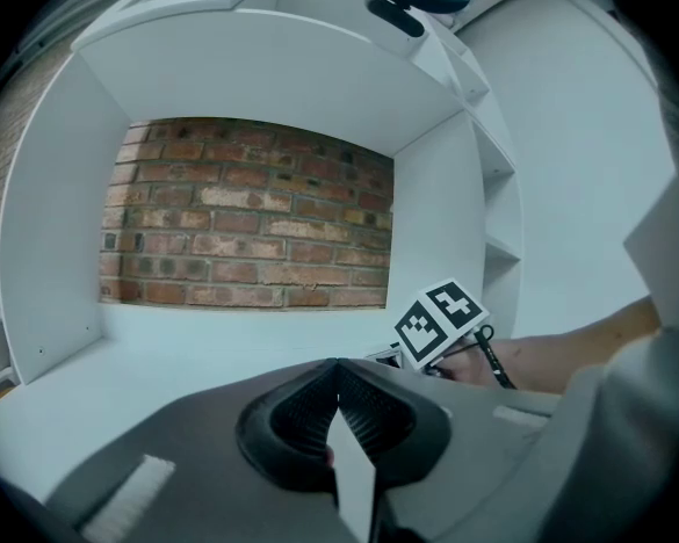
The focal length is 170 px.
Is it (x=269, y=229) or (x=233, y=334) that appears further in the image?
(x=269, y=229)

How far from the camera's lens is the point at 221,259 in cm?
36.5

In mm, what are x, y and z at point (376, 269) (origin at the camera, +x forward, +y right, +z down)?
(529, 114, -6)

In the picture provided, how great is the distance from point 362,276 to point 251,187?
383 mm

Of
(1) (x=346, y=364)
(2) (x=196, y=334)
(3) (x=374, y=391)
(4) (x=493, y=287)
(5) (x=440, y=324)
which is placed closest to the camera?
(3) (x=374, y=391)

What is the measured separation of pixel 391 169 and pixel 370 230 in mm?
233

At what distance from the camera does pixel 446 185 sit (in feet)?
0.919

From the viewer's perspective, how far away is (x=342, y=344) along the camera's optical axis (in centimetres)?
39.8

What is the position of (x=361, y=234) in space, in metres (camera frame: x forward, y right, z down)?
(0.502, 0.064, -0.107)

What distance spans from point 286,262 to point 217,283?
0.173m

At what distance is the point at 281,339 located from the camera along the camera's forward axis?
345 mm

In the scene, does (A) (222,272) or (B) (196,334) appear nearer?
(B) (196,334)

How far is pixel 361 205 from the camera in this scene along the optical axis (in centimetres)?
49.5

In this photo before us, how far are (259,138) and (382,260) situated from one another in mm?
491

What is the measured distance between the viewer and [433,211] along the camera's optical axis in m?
0.311

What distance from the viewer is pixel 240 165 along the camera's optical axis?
0.363m

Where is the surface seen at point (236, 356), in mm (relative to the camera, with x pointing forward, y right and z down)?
(307, -213, 174)

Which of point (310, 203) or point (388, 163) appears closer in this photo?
point (310, 203)

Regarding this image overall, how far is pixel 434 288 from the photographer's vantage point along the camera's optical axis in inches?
7.08

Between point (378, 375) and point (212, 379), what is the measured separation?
38.7 centimetres

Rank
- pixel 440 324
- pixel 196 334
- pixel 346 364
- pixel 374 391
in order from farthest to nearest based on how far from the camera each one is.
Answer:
1. pixel 196 334
2. pixel 440 324
3. pixel 346 364
4. pixel 374 391

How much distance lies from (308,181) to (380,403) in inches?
18.95

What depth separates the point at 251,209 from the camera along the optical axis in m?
0.384
